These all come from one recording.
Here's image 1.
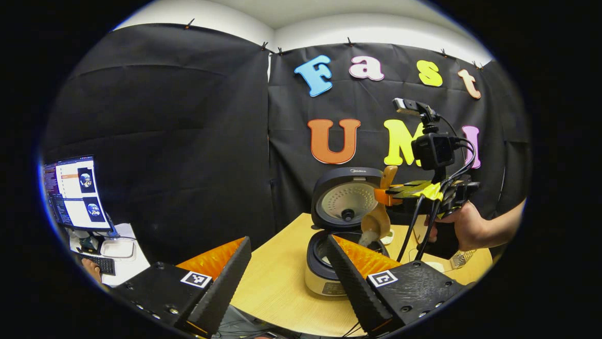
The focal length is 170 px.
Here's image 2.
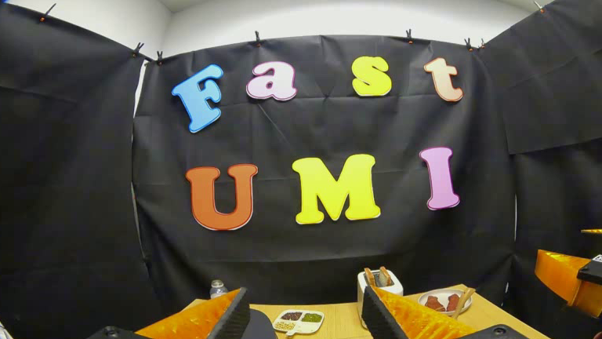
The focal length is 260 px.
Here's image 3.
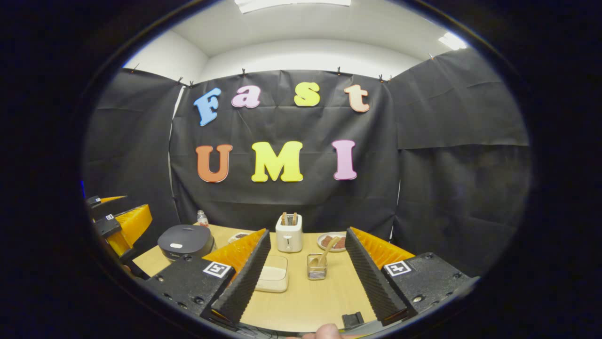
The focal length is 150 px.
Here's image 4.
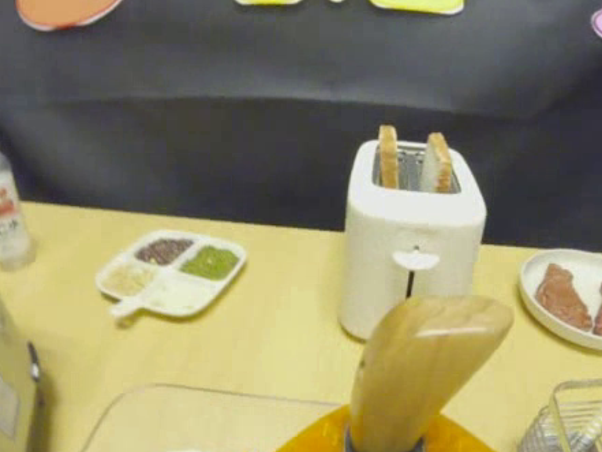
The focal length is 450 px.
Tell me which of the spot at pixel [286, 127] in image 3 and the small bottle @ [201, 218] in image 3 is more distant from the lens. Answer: the spot at pixel [286, 127] in image 3
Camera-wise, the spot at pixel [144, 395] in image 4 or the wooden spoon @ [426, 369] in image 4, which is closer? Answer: the wooden spoon @ [426, 369] in image 4
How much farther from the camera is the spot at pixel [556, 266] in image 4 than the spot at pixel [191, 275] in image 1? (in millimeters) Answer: 436 millimeters
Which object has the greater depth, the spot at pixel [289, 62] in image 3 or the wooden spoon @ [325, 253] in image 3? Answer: the spot at pixel [289, 62] in image 3
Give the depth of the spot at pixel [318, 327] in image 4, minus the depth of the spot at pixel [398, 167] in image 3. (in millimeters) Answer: -570 millimeters
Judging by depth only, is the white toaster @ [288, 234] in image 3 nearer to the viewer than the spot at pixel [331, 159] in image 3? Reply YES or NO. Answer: YES
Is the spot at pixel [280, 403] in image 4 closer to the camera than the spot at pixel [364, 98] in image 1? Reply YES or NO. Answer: YES
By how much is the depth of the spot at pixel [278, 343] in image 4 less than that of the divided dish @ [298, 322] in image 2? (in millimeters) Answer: 227 millimeters
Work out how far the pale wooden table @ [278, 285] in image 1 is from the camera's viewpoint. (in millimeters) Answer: 354 millimeters
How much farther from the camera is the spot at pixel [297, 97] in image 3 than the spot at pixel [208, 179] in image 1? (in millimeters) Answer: 343 millimeters
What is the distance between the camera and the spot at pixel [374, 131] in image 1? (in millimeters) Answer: 789 millimeters
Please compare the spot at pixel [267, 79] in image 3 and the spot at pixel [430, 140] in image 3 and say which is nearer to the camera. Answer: the spot at pixel [430, 140] in image 3
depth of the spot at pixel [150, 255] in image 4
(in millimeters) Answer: 523 millimeters
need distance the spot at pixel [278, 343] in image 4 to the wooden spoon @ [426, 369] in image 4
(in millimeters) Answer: 334 millimeters
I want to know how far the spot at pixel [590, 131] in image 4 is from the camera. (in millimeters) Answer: 588 millimeters
